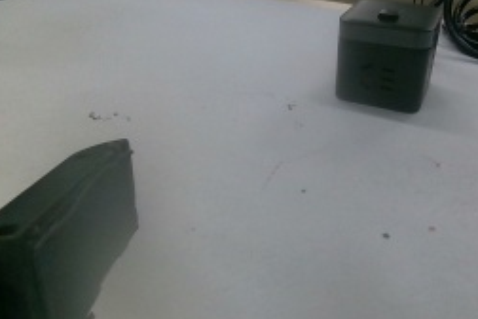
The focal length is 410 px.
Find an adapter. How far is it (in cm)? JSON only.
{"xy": [389, 29], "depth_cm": 25.0}
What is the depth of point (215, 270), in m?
0.17
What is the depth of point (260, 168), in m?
0.22
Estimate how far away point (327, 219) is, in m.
0.19
